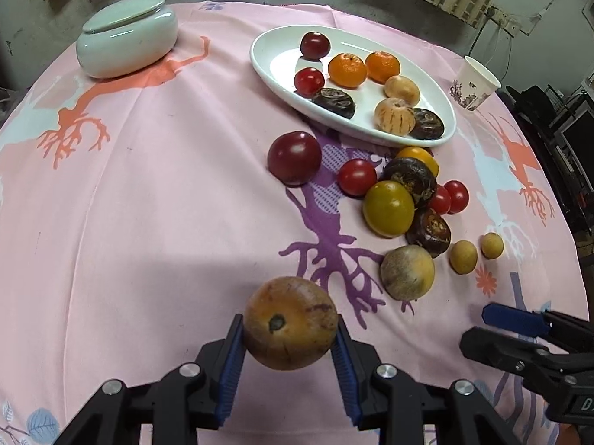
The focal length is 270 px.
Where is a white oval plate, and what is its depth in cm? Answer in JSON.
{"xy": [279, 72], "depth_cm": 24.9}
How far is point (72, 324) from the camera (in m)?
0.131
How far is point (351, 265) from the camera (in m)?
0.176
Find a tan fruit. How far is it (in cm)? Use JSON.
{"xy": [407, 273], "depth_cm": 16.2}
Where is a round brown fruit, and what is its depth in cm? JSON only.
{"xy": [289, 322], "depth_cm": 9.9}
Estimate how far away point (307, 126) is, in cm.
22.3
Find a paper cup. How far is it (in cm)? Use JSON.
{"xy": [473, 89], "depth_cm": 26.8}
